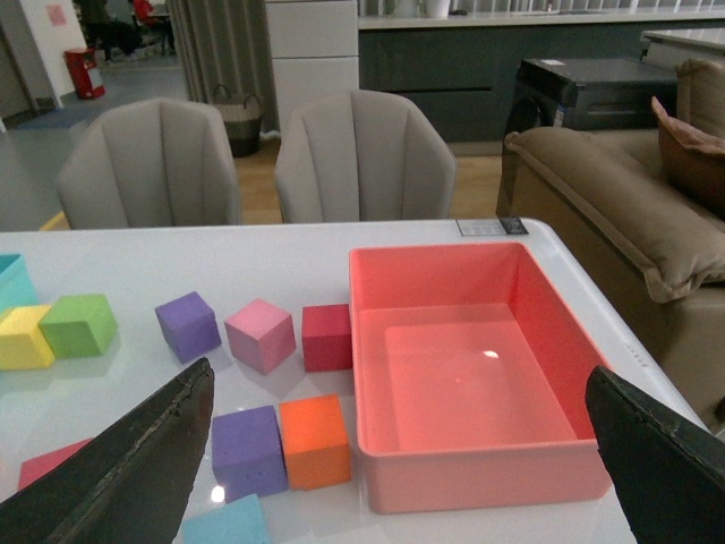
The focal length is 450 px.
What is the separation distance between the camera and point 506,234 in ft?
2.918

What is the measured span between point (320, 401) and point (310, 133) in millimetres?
871

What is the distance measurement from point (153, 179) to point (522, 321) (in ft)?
3.437

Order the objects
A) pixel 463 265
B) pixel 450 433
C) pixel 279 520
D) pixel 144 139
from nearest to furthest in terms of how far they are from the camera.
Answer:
1. pixel 279 520
2. pixel 450 433
3. pixel 463 265
4. pixel 144 139

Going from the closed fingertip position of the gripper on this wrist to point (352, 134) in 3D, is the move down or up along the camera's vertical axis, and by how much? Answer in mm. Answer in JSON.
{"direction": "up", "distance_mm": 400}

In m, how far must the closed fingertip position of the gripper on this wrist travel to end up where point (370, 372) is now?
0.481

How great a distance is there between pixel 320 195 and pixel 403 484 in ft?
3.102

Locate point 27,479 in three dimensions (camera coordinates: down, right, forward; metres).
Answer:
(0.179, -0.296, 0.395)

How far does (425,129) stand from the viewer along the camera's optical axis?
1158 millimetres

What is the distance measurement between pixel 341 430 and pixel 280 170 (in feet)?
2.593

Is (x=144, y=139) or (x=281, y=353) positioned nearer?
(x=281, y=353)

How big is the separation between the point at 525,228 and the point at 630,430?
0.876 metres

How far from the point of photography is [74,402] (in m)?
0.544

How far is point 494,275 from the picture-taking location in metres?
0.654

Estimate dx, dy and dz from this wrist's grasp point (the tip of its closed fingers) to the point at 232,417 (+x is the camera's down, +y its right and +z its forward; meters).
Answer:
(0.114, -0.135, 0.339)

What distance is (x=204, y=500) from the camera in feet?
1.431

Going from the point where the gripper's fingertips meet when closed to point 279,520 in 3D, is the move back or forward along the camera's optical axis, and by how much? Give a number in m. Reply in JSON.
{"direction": "forward", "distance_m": 0.318}

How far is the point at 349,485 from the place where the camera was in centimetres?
44.7

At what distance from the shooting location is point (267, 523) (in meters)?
0.417

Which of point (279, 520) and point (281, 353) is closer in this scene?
point (279, 520)

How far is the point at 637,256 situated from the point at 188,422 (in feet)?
3.783

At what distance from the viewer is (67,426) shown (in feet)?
1.688

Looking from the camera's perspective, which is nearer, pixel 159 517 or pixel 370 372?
pixel 159 517

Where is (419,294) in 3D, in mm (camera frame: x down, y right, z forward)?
(24, 84, 667)

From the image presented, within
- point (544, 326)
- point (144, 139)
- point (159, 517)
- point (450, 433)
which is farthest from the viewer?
point (144, 139)

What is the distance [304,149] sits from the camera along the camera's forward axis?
115.6 cm

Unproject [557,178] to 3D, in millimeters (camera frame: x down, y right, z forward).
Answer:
(-313, 617, 1420)
